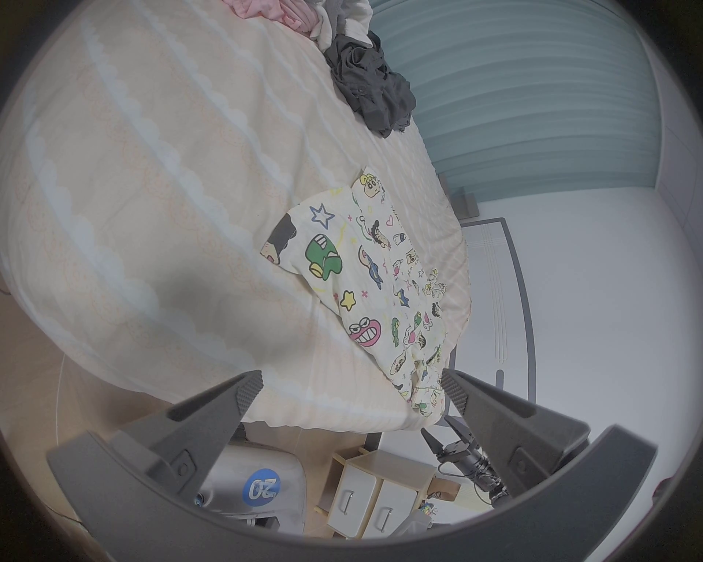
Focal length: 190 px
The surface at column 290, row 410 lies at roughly 0.17 m from the camera.
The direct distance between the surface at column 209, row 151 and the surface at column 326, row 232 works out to 0.13 m.
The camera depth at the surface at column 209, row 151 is 0.11 m.
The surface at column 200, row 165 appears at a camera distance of 0.11 m.
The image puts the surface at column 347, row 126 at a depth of 0.28 m.
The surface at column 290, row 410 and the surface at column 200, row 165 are 0.23 m apart.
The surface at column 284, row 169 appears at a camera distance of 0.17 m.
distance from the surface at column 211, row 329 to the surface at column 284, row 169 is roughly 0.16 m
